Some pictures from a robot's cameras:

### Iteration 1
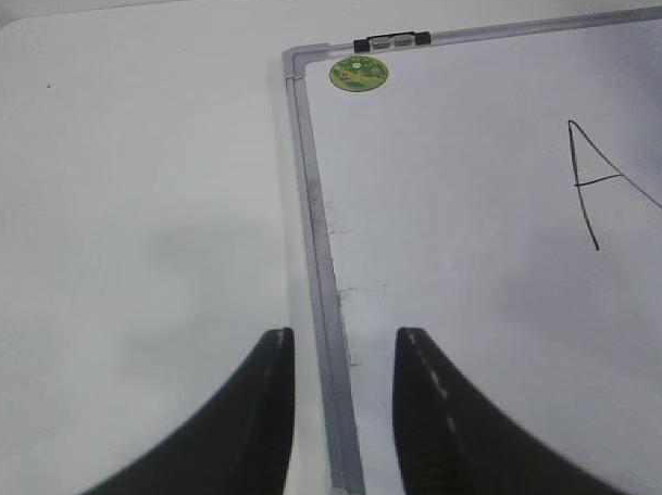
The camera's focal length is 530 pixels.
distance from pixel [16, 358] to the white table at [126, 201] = 0.14 m
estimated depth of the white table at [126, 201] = 0.43 m
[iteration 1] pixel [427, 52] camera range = 0.52 m
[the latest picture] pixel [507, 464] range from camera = 0.07 m

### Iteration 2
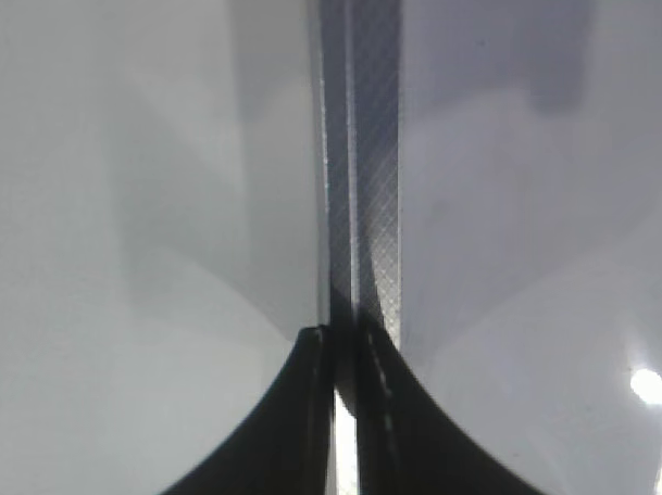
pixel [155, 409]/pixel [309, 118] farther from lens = pixel [155, 409]
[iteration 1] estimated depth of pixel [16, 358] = 0.35 m
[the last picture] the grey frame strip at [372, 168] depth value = 0.11 m
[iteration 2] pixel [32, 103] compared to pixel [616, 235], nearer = pixel [32, 103]
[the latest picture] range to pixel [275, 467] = 0.07 m
